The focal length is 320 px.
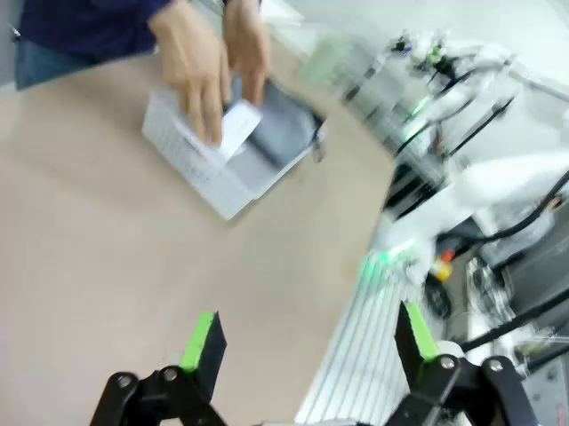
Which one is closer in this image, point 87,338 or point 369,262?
point 87,338

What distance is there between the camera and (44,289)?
257mm

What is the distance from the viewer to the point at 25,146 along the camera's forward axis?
31.2 centimetres

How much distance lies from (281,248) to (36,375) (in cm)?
38.0

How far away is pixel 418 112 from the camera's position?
5.914 ft

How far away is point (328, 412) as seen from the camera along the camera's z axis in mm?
531

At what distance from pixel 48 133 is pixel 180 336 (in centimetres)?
32.1

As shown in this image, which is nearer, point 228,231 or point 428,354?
point 428,354

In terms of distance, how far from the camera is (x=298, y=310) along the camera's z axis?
450mm

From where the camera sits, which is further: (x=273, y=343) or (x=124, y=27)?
(x=124, y=27)

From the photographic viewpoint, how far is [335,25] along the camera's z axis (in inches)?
101.51

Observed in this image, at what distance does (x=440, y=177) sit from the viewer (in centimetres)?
167.3

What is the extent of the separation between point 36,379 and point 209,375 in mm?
239

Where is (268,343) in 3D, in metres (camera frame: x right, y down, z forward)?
(-0.020, 0.161, 0.390)

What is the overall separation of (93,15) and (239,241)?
474 mm

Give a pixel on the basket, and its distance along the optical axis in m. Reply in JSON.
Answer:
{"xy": [191, 163], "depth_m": 0.430}

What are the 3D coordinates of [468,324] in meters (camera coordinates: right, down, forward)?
(0.546, 0.317, 0.814)

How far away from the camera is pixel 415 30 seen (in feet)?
7.554
